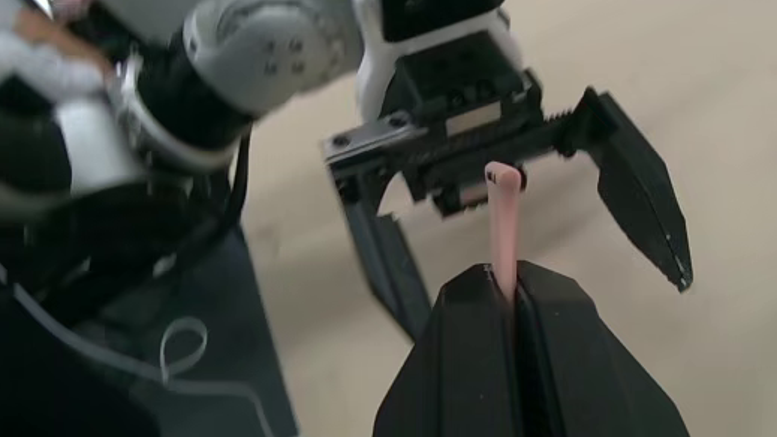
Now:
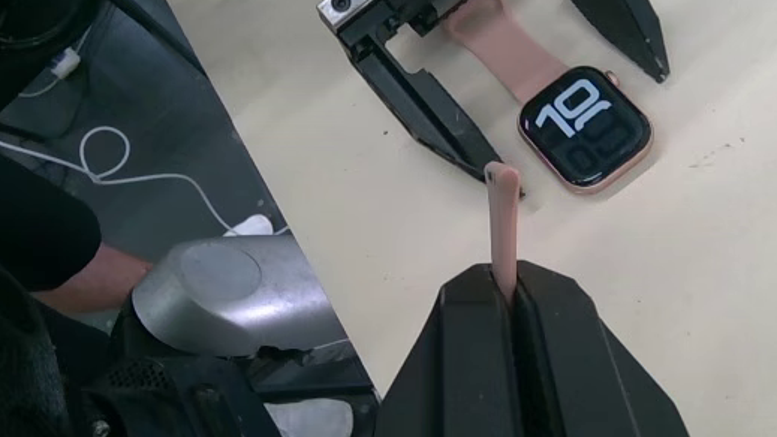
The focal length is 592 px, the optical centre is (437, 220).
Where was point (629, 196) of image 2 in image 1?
out of view
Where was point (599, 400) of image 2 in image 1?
on the gripper
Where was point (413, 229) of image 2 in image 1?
out of view
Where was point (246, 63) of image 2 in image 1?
[328, 385]
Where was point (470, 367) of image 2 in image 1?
on the gripper
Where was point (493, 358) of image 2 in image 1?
on the gripper
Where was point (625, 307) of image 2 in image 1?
out of view
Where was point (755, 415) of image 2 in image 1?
out of view
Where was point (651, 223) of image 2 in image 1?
out of view
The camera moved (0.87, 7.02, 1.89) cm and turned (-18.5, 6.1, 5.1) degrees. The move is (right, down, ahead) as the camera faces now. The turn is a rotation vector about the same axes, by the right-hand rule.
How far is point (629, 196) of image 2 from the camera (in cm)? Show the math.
In image 1: out of view, so can't triangulate
Depth: about 19.3 cm
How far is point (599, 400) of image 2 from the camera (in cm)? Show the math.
In image 1: it moves with the camera, so can't triangulate
Depth: about 6.4 cm
